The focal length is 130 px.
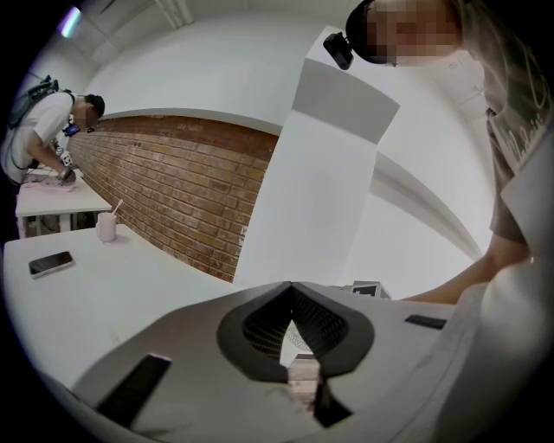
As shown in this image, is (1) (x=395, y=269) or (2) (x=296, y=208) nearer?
(2) (x=296, y=208)

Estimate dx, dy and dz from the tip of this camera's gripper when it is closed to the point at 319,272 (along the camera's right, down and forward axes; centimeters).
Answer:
(12.3, 16.6, 37.2)

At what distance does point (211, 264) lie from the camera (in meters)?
0.650

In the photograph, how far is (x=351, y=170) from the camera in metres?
0.466

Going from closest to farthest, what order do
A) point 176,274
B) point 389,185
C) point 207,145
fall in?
point 176,274, point 207,145, point 389,185

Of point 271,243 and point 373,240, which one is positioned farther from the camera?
point 373,240

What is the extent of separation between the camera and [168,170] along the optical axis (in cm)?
59.7

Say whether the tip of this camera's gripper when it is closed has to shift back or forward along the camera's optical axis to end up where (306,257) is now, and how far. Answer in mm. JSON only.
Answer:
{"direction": "forward", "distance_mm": 366}

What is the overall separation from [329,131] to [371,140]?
19.8 cm

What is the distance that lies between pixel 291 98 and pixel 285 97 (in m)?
0.028

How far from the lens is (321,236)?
18.68 inches

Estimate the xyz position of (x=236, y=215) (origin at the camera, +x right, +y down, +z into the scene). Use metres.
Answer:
(-0.253, -0.012, 0.643)

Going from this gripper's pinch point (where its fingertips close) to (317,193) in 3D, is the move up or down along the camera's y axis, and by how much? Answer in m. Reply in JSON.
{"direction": "up", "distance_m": 0.141}

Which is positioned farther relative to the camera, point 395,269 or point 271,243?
point 395,269

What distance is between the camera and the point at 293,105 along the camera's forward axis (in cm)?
43.0

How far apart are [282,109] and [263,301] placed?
67.1cm

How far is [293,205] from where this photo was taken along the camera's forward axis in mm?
463

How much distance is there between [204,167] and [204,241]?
0.406 m

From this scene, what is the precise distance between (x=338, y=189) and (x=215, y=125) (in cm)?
74.1

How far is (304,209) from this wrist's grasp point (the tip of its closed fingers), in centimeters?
36.9

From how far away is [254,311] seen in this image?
2.37 inches

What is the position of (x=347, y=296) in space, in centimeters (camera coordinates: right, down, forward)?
(4.2, 5.4, 7.7)

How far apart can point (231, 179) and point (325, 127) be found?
498 mm

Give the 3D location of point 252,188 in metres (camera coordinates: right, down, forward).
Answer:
(-0.171, -0.147, 0.639)

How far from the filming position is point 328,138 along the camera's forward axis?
17.83 inches

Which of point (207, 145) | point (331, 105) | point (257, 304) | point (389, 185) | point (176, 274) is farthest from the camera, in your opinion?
point (389, 185)

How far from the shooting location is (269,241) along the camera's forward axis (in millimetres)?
467
